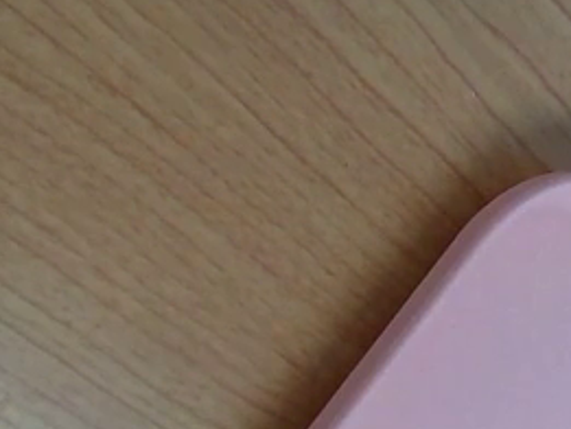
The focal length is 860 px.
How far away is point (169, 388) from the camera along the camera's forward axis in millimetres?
171

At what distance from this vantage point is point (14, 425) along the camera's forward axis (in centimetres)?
15.7

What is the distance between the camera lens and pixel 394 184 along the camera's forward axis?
18.3 cm

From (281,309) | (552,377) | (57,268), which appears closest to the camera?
(57,268)

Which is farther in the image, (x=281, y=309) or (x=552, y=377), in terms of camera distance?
(x=552, y=377)

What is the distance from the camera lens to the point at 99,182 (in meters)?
0.155

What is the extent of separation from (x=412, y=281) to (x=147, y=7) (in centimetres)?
8.2

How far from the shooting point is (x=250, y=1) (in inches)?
6.30

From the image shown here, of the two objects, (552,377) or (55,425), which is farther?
(552,377)

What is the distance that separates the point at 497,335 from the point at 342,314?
0.138ft

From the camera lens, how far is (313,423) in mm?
181

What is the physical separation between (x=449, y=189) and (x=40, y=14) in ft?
0.303

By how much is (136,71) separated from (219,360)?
0.196 ft

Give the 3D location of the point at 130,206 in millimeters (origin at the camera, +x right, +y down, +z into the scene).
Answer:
(-29, -1, 158)

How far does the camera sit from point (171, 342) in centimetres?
16.9

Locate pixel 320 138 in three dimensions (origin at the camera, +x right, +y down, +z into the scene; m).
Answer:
(0.007, -0.014, 0.173)

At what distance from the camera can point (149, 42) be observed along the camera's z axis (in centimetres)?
15.3

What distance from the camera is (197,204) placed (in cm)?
16.4

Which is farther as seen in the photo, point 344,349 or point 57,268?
point 344,349

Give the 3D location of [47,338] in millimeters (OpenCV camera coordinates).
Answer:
(-45, 23, 157)

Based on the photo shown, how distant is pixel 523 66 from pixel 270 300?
7.3 cm

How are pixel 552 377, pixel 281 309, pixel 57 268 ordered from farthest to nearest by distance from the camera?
pixel 552 377
pixel 281 309
pixel 57 268

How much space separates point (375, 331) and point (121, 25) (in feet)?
0.280
